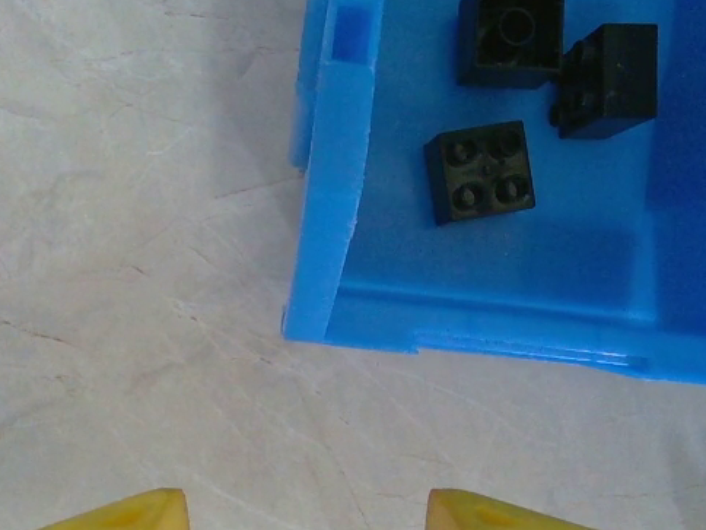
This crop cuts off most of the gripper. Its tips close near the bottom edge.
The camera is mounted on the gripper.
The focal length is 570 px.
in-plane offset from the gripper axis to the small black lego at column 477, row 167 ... right 6.2 cm, then up 2.7 cm
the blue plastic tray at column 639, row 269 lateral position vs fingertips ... right 13.1 cm
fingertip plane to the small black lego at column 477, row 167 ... 13.6 cm
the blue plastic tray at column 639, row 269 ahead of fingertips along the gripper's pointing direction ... 13.7 cm
